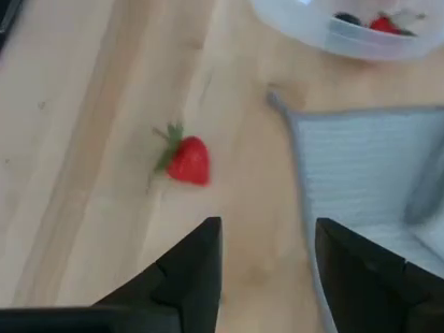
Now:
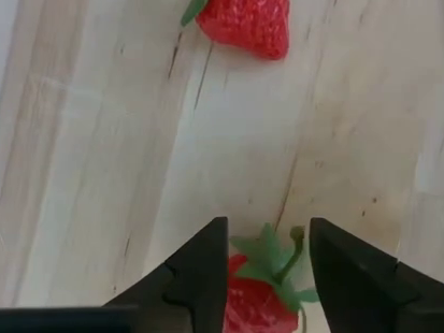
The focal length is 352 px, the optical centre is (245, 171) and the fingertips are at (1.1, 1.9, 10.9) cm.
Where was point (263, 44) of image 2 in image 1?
[197, 179]
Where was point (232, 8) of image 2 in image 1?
[182, 163]
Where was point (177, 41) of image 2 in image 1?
[152, 176]
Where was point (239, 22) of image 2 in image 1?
[184, 170]
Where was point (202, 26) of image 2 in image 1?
[166, 170]
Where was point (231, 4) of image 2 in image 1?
[181, 162]
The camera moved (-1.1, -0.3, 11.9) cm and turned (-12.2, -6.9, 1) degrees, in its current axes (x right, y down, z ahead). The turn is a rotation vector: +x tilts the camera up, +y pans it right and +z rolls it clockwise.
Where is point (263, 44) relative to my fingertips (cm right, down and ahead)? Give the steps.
Same point in image 1: (197, 179)
Lens distortion: small
Corrected for the turn = (197, 179) rotated by (12.2, 6.9, -1) degrees = (239, 104)
Shift in y = 104 - 44 = 60 px
Pixels from centre = 104 - 171 = -67 px
Depth = (focal length * move down - pixels from centre * move ahead) / shift = (352 * (-0.3) - (-67) * 11.9) / 60 = (-105.6 - (-797.3)) / 60 = 691.7 / 60 = 11.5 cm
Right of the camera = (x - centre x) * depth / focal length = (263 - 245) * 11.5 / 352 = 0.6 cm
Down from the camera = (y - centre y) * depth / focal length = (44 - 171) * 11.5 / 352 = -4.1 cm
From the fingertips = (right, down, depth) - fingertips = (0.6, -4.1, 11.5) - (1.1, 1.9, 10.9) = (-0.5, -6.0, 0.6) cm
If I closed now, would that point be between the fingertips? no
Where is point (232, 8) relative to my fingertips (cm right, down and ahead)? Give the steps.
Same point in image 1: (182, 163)
Lens distortion: small
Corrected for the turn = (182, 163) rotated by (12.2, 6.9, -1) degrees = (223, 88)
Shift in y = 88 - 8 = 80 px
Pixels from centre = 88 - 171 = -83 px
Depth = (focal length * move down - pixels from centre * move ahead) / shift = (352 * (-0.3) - (-83) * 11.9) / 80 = (-105.6 - (-987.7)) / 80 = 882.1 / 80 = 11.0 cm
Right of the camera = (x - centre x) * depth / focal length = (232 - 245) * 11.0 / 352 = -0.4 cm
Down from the camera = (y - centre y) * depth / focal length = (8 - 171) * 11.0 / 352 = -5.1 cm
From the fingertips = (right, down, depth) - fingertips = (-0.4, -5.1, 11.0) - (1.1, 1.9, 10.9) = (-1.5, -7.0, 0.1) cm
If I closed now, would that point be between the fingertips? no
